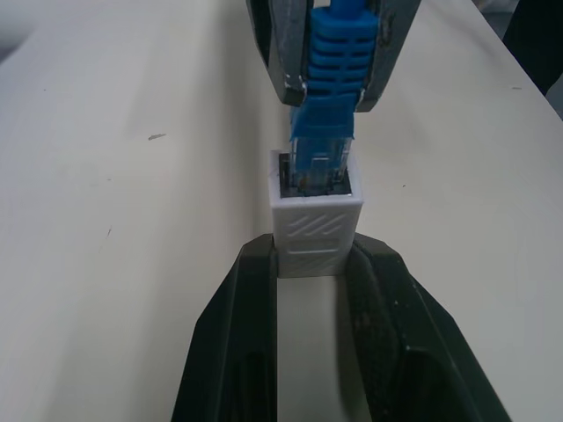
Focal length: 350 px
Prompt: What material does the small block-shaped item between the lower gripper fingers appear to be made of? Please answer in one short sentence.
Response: It appears to be made of plastic.

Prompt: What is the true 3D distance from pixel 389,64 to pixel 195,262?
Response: About 0.073m

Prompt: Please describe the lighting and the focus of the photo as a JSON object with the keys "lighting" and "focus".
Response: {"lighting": "soft and somewhat dim, with faint shadows", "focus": "slightly soft overall, with the central items reasonably clear"}

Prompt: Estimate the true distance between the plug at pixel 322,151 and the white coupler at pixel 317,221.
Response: About 0.017m

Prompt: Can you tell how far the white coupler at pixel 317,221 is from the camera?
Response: About 0.079m

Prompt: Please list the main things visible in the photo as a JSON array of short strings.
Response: ["black gripper fingers", "small white block-shaped connector", "blue and clear plug", "dark gripper jaws", "pale tabletop"]

